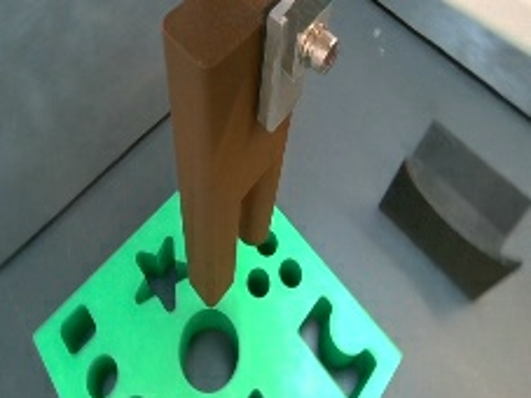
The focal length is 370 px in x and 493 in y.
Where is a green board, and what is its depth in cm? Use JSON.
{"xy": [125, 314], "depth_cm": 32.6}
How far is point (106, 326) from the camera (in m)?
0.321
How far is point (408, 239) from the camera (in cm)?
41.0
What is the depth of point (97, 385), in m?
0.322
